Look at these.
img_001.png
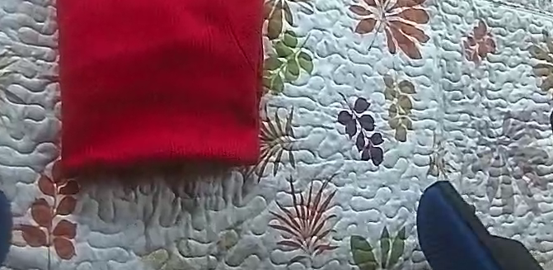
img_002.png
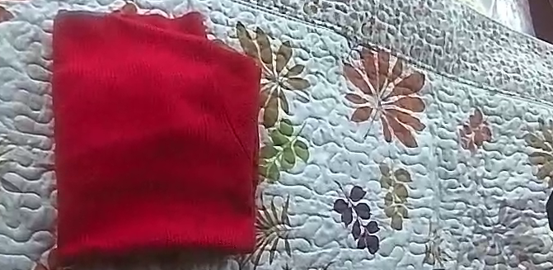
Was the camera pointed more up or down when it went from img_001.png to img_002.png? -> up
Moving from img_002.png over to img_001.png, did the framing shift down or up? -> down
